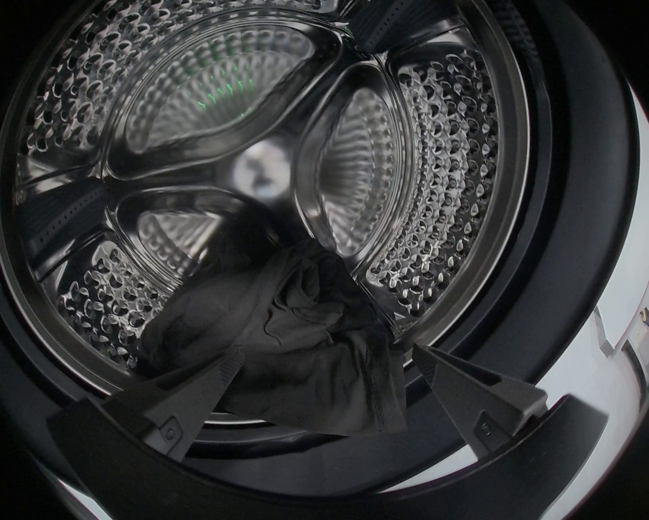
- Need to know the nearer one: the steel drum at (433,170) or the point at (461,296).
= point at (461,296)
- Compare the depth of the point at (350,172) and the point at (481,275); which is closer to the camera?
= point at (481,275)
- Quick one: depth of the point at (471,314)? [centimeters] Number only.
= 10.4
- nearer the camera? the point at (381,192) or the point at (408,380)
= point at (408,380)
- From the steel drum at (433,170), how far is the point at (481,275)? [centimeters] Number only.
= 20.9
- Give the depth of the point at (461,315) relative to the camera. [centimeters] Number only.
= 10.9
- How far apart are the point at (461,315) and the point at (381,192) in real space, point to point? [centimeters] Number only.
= 28.1
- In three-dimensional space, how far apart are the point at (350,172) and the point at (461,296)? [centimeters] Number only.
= 24.2
